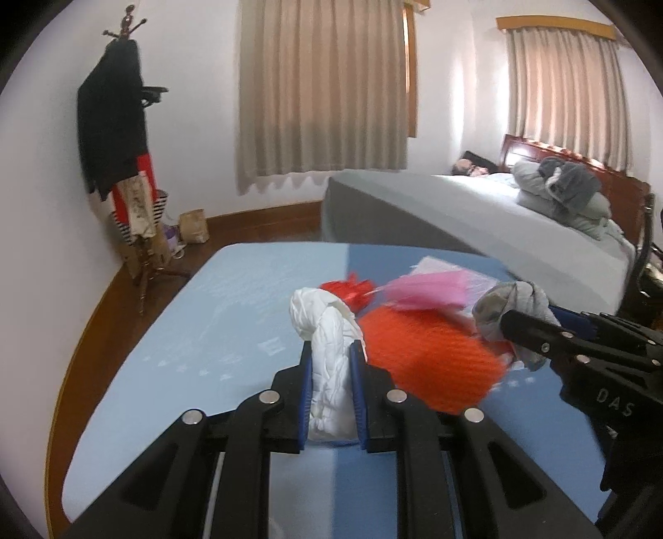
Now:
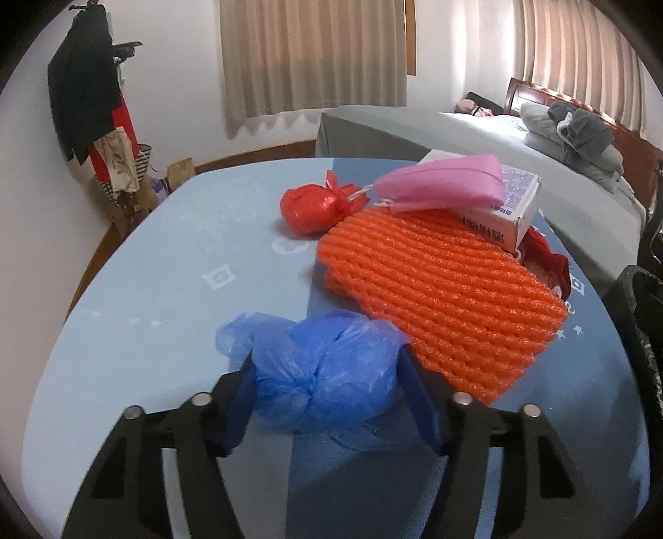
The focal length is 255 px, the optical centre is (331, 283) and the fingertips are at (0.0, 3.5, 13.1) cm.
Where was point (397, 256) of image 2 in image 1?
[396, 341]
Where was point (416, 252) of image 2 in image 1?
[408, 338]
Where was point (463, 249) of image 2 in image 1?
[438, 335]
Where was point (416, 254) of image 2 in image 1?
[408, 340]
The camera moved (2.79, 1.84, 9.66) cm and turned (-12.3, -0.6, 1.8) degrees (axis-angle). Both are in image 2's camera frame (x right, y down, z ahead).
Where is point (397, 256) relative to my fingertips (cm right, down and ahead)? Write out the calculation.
Same point in image 1: (396, 341)
Lens distortion: too large to triangulate
Depth ≈ 14.9 cm
Right of the camera = (x - centre x) × depth / focal length = (397 - 331) × 14.9 / 255 = 3.9 cm
Down from the camera = (y - centre y) × depth / focal length = (256 - 283) × 14.9 / 255 = -1.6 cm
From the fingertips = (right, down, depth) - fingertips = (3.9, -1.6, 14.9) - (0.0, 3.5, 13.1) = (3.9, -5.1, 1.8) cm
Between the fingers? no
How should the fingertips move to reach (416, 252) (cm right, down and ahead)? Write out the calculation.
Same point in image 1: (408, 338)
Lens distortion: too large to triangulate
Depth ≈ 14.8 cm
Right of the camera ≈ 5.2 cm
Down from the camera ≈ -1.9 cm
From the fingertips = (right, down, depth) - fingertips = (5.2, -1.9, 14.8) - (0.0, 3.5, 13.1) = (5.2, -5.4, 1.7) cm
Between the fingers? no
